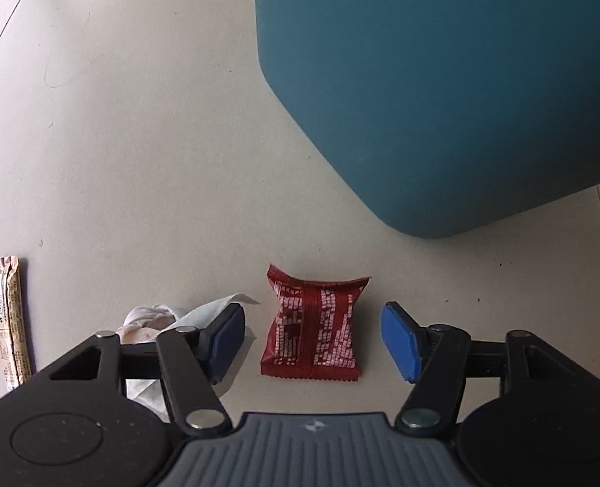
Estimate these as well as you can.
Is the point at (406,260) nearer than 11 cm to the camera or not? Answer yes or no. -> No.
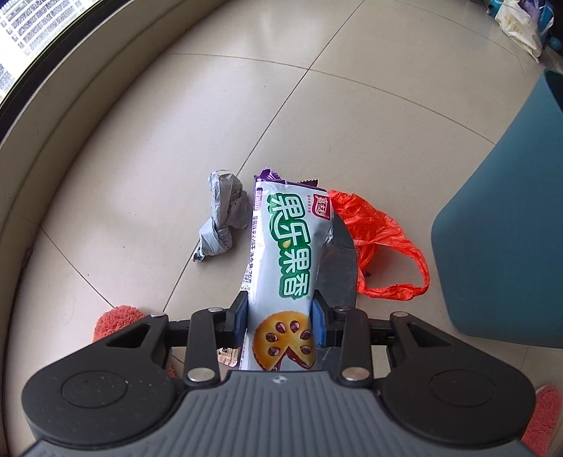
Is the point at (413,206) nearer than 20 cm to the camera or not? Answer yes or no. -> No.
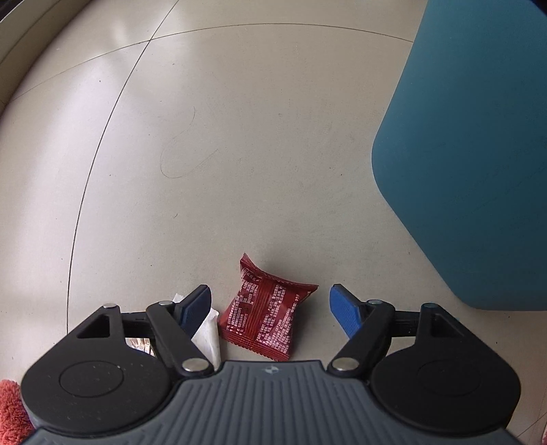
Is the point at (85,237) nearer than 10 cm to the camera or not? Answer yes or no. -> No.
